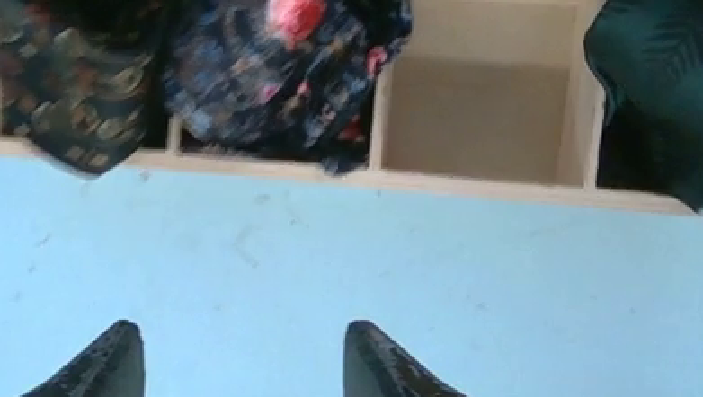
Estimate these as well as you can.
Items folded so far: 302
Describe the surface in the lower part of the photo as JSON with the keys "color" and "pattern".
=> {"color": "light blue", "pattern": "plain with some small marks"}
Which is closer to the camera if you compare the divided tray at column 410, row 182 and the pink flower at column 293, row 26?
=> pink flower
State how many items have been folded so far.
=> 302 items
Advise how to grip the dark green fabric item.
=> Pinch a fold and lift gently.
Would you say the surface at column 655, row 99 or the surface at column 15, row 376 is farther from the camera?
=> surface at column 15, row 376
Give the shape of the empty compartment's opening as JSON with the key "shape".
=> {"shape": "rectangular"}
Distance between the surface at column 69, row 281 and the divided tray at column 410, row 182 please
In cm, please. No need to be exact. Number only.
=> 17
